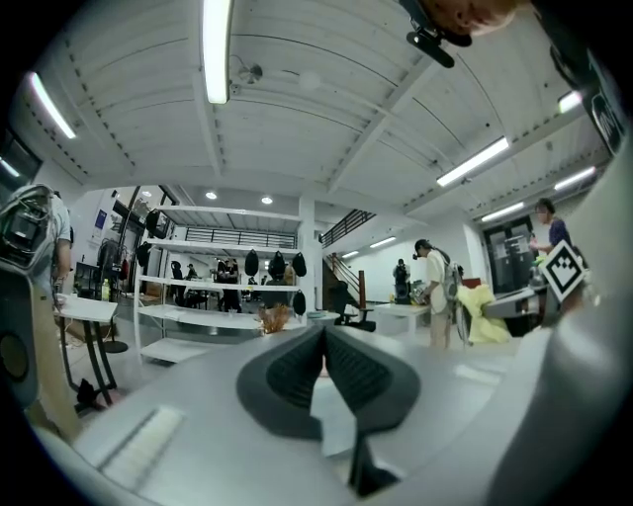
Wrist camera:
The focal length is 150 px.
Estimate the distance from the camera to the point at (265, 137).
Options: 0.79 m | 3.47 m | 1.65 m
1.65 m
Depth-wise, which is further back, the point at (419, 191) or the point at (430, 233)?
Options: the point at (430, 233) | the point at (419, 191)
the point at (430, 233)
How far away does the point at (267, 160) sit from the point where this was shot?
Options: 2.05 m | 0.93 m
2.05 m
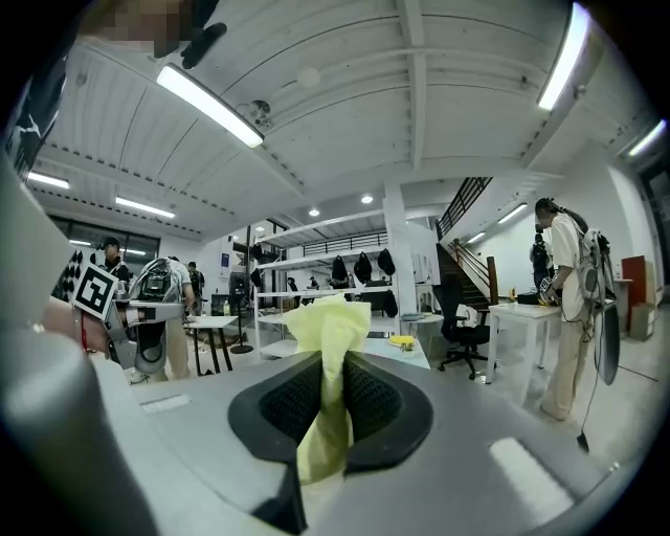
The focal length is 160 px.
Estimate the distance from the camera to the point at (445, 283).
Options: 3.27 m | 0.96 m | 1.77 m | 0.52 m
1.77 m
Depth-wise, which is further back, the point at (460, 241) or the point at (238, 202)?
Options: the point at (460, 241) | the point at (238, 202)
the point at (460, 241)
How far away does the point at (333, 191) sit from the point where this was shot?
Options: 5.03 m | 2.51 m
2.51 m
